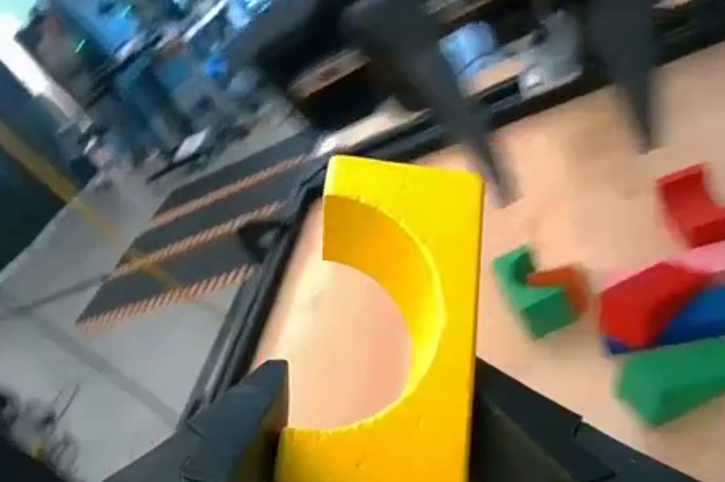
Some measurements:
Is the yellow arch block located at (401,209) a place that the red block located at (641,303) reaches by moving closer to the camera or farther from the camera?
Closer

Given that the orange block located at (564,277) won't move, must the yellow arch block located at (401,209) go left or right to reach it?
Right

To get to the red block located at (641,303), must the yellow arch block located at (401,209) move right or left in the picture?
Right

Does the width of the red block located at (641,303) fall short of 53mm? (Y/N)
Y

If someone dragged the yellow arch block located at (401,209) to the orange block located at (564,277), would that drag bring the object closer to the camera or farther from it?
Farther

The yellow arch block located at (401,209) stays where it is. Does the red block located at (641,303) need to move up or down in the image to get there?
Up

